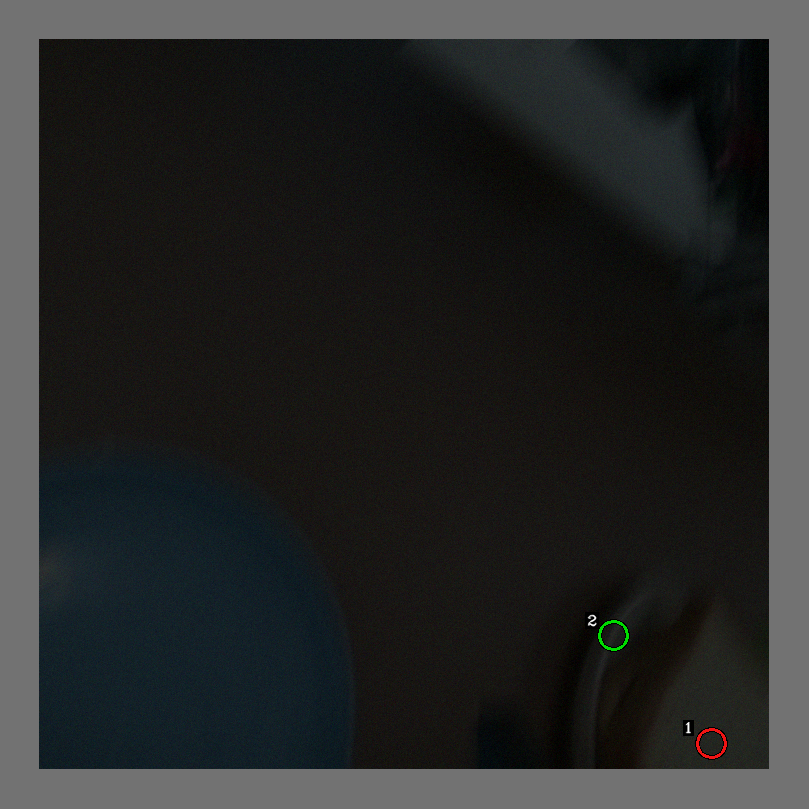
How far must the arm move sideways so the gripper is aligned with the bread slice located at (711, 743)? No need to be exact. 0.24m right
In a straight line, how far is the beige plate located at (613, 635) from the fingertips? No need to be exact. 0.35m
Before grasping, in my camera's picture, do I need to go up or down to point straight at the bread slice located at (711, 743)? down
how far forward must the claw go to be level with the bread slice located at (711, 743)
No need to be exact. 0.27m
